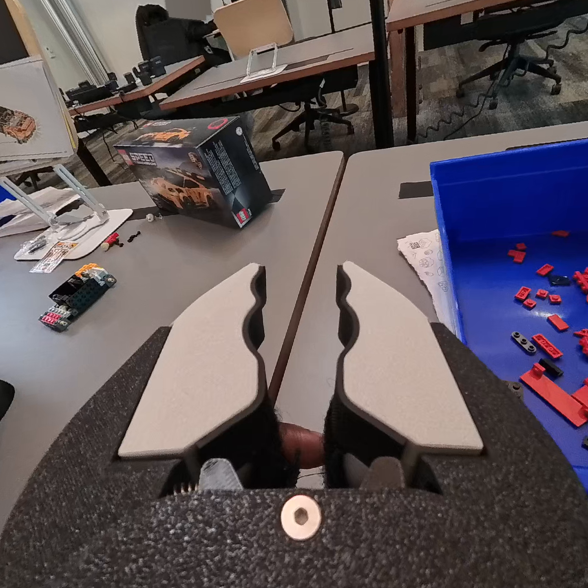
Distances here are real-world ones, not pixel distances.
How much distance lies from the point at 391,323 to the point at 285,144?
9.702 feet

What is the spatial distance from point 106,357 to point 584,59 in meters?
3.701

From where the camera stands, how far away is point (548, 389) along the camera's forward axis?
10.08 inches

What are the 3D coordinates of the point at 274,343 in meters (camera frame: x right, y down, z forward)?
(-0.020, 0.053, 0.361)

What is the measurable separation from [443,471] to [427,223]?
44.1 centimetres

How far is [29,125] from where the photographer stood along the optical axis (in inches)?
20.63

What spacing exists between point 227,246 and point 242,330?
0.450 meters

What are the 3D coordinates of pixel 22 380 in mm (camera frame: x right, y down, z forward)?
(-340, 108, 425)

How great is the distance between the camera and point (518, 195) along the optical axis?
345 millimetres

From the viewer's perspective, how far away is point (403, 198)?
0.507 meters

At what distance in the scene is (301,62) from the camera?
1.619m

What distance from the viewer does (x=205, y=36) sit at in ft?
11.238

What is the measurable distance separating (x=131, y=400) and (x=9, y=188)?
0.831 metres

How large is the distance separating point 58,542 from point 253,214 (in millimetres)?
531

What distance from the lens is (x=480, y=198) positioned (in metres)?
0.355

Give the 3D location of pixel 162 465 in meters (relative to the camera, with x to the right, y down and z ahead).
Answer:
(-0.024, 0.032, 0.062)

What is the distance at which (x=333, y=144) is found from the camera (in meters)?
2.493

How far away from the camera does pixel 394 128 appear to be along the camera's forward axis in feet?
7.930
